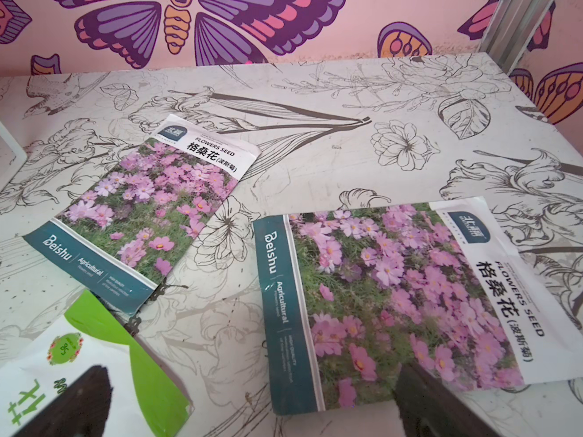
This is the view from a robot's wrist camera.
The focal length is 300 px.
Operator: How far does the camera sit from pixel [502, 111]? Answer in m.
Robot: About 0.322 m.
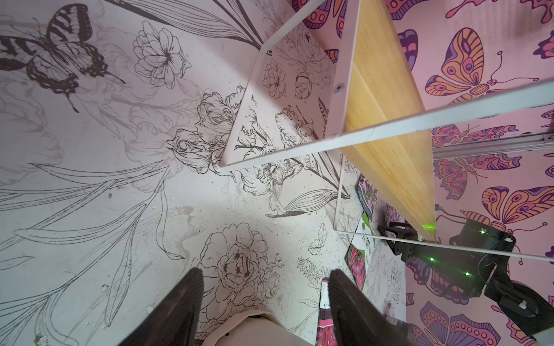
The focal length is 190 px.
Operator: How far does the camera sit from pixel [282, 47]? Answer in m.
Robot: About 0.347 m.
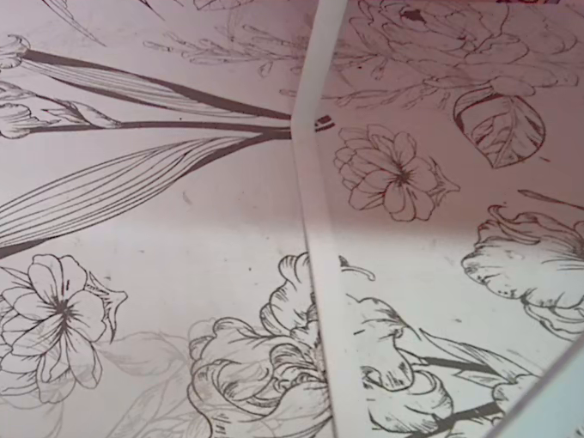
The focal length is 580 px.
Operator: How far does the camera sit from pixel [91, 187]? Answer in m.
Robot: About 0.252 m.
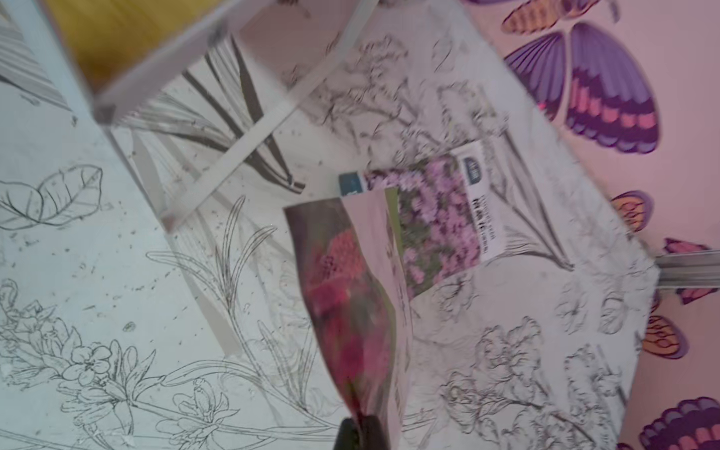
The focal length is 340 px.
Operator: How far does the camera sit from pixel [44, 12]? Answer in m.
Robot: About 0.076 m.
